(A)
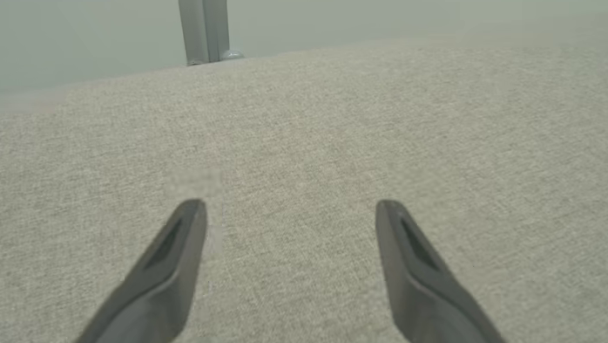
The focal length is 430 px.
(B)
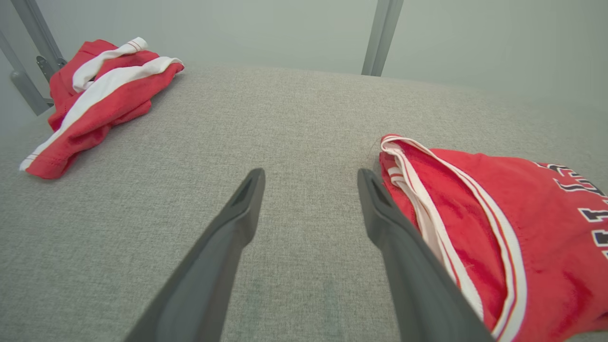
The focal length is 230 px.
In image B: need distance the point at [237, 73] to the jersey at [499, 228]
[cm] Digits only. 37.3
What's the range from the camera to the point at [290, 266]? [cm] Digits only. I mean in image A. 16.0
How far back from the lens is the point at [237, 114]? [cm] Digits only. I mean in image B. 27.6
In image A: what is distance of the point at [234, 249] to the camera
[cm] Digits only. 16.4
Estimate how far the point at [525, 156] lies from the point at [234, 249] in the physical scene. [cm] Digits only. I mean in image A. 15.7
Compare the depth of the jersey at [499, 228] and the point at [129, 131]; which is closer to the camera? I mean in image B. jersey at [499, 228]
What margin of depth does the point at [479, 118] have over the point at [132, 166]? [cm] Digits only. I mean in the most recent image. 11.2
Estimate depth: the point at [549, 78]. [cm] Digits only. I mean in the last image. 71.7
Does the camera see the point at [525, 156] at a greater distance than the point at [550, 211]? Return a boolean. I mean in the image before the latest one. True
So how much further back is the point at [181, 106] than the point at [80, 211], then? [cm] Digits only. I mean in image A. 7.2
